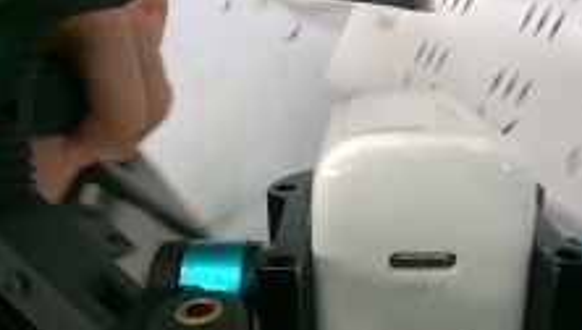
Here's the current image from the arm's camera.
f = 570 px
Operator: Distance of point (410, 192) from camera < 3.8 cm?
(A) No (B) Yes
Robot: A
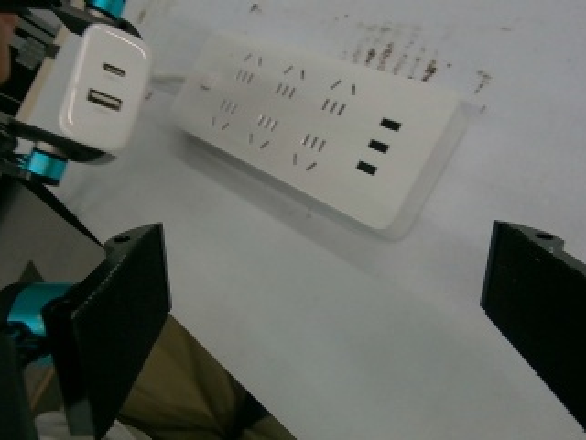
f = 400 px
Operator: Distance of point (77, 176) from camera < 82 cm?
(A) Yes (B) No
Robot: A
